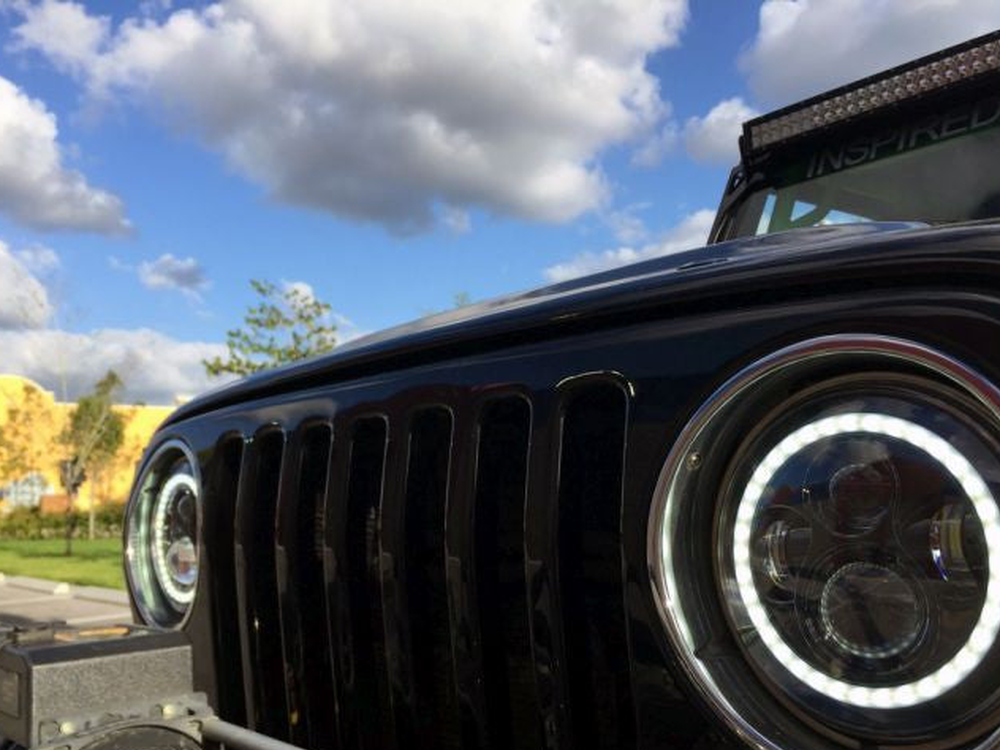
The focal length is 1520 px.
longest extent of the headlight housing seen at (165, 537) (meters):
0.2
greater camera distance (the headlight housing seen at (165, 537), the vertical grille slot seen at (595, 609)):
headlight housing
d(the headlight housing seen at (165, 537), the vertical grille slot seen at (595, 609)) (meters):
0.6
